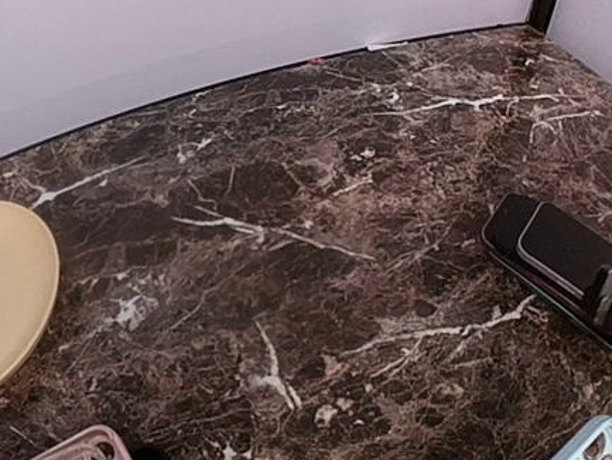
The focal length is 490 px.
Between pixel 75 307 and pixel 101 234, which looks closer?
pixel 75 307

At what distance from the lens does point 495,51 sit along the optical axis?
2.055 ft

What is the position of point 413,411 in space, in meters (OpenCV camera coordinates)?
(0.073, 0.118, 0.302)

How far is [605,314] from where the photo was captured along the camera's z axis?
17.7cm

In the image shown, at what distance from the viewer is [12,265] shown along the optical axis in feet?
1.14

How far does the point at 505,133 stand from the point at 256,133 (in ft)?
0.89

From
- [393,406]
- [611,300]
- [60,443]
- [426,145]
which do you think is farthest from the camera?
[426,145]

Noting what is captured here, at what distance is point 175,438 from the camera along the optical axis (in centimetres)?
28.1

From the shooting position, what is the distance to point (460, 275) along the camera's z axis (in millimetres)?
375

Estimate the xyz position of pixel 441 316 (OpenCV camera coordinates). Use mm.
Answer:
(102, 63, 350)

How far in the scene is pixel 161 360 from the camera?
0.32 meters

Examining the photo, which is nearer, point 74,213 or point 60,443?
point 60,443

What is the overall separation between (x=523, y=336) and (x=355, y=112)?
0.933 ft

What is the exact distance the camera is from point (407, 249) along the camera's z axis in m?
0.39

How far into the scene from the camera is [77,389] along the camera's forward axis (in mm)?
295

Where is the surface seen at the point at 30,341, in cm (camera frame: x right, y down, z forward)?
(-18.7, 7.6, 28.8)

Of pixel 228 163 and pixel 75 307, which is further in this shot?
pixel 228 163

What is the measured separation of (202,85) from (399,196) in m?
0.28

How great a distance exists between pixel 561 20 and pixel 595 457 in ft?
2.55

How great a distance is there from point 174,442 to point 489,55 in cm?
60.8

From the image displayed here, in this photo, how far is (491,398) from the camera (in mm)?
309

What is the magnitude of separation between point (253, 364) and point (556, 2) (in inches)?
31.12

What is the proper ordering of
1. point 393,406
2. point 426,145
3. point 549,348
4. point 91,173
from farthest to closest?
point 426,145 → point 91,173 → point 549,348 → point 393,406
